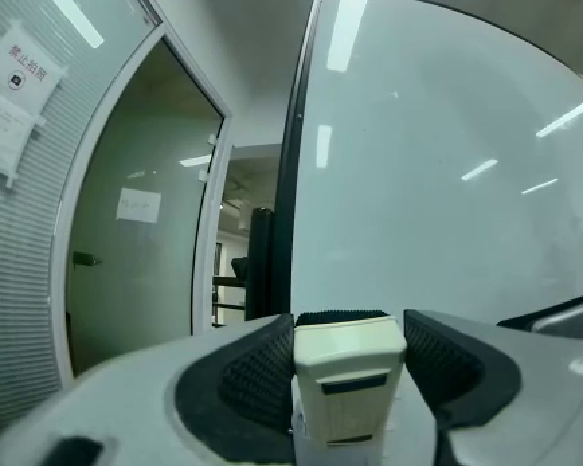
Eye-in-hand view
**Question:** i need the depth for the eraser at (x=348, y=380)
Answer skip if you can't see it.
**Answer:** 7.3 cm.

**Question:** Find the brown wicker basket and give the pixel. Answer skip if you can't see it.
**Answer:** skip

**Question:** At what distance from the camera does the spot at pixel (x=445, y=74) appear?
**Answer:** 19.6 cm.

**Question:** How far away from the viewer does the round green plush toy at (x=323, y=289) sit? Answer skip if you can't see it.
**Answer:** skip

